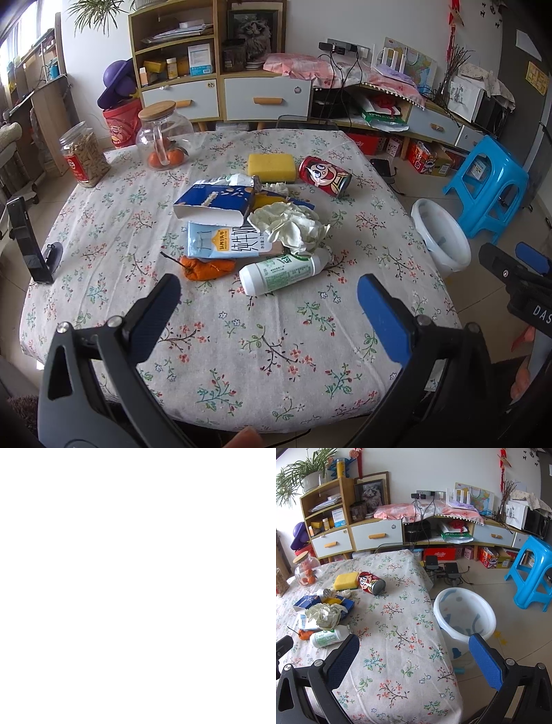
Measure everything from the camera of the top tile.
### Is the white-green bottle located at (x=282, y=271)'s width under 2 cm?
No

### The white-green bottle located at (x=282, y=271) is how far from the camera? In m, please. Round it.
It's 0.23 m away.

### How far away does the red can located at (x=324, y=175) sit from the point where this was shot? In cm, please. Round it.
Roughly 34 cm from the viewpoint.

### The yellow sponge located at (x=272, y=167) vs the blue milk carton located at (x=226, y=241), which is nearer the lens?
Closer: the blue milk carton

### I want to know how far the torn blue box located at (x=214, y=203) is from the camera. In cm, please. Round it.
Depth: 24 cm.

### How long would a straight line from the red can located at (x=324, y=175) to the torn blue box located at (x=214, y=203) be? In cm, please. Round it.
Somewhere around 20 cm.

